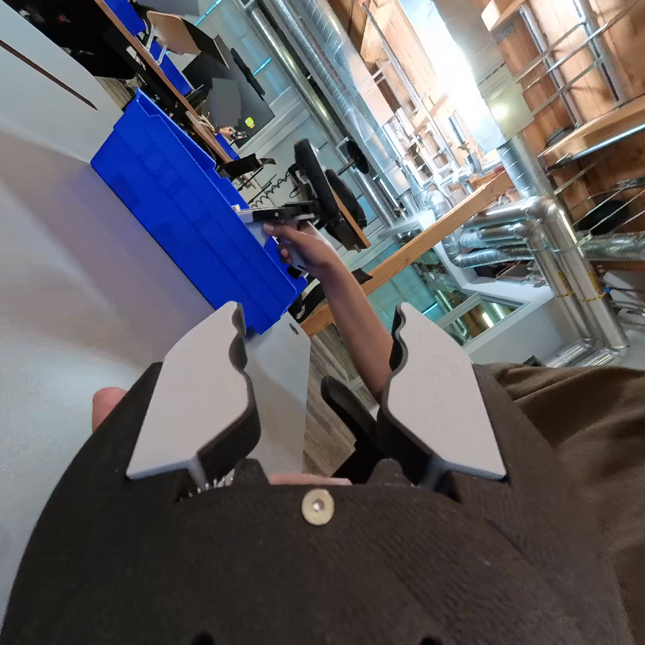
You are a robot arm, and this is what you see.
Q: Please compute the straight-line distance between the blue bin @ <181, 209> and point <422, 385>.
A. 61.9 centimeters
B. 34.5 centimeters
C. 111.3 centimeters
A: B
Q: Straight-line distance, point <462, 323> to the grey table @ <52, 314>?
A. 5690.3 centimeters
B. 2606.0 centimeters
C. 546.5 centimeters
D. 1193.4 centimeters
A: C
Q: Would you say the blue bin @ <181, 209> is behind the grey table @ <52, 314>, depth-wise, from the camera's view?
A. Yes
B. No
A: A
